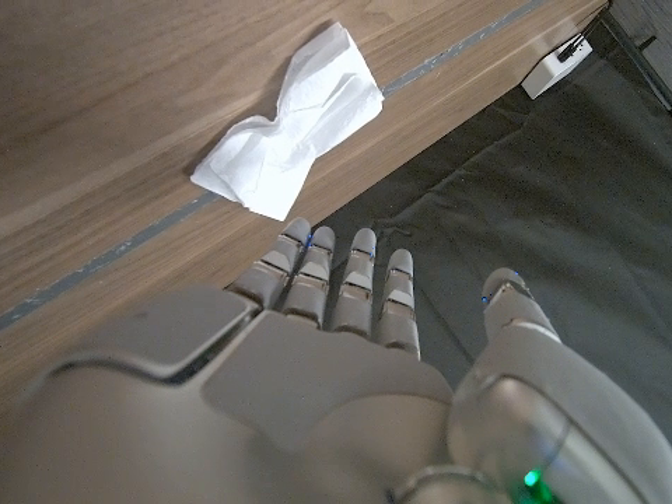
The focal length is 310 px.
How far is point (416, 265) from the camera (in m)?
0.56
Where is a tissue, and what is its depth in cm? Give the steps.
Location: (291, 125)
Endpoints: (232, 200), (362, 55)
Apparent span = √((362 − 232)² + (200 − 55)²) = 195 px
Real span ≈ 14.2 cm
Depth = focal length × real span ÷ apparent span = 310 × 14.2 ÷ 195 = 22.6 cm
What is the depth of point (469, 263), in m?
0.58
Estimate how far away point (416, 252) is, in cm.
56.9
